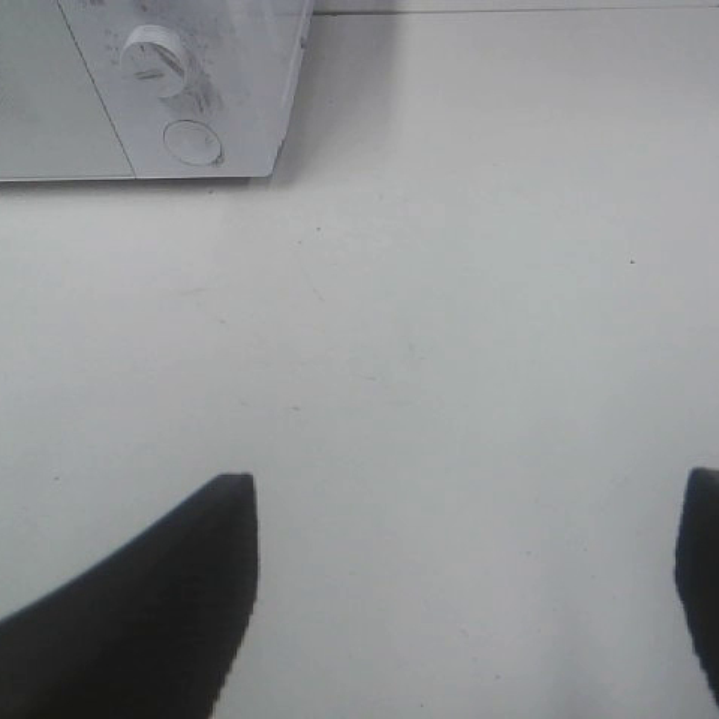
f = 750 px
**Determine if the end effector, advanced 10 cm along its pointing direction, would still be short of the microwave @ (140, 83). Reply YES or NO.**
YES

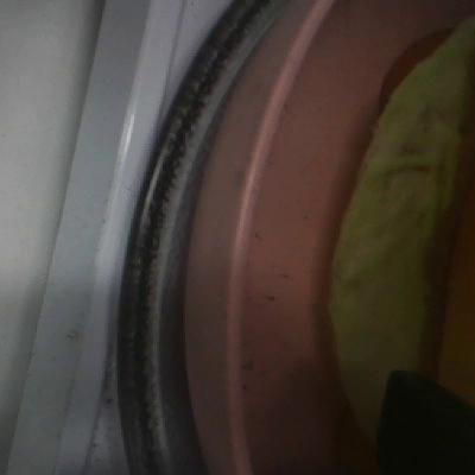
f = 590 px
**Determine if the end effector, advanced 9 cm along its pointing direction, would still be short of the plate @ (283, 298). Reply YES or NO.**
NO

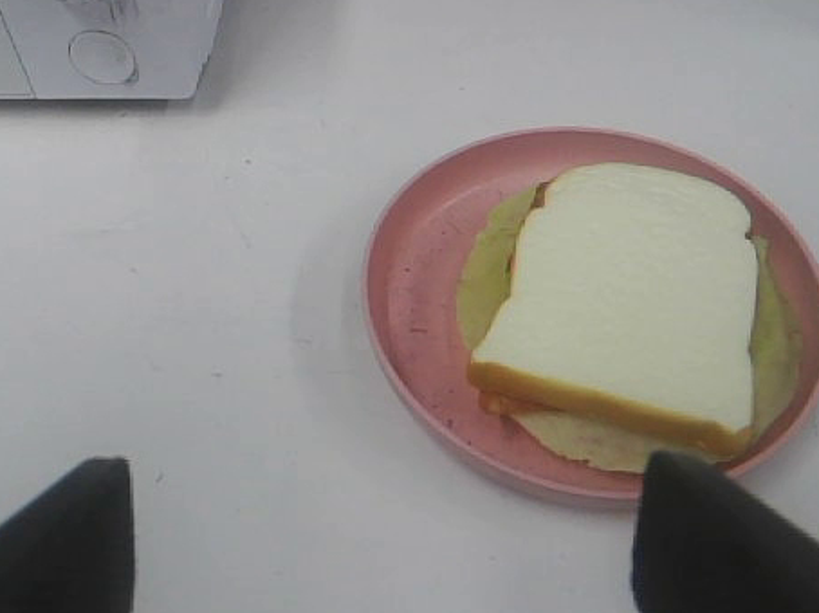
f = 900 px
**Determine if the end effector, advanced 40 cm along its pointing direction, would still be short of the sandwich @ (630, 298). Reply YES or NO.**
NO

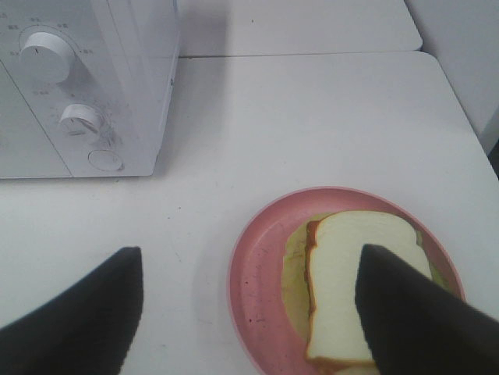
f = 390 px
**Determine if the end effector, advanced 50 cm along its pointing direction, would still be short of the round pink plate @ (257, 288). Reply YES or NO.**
NO

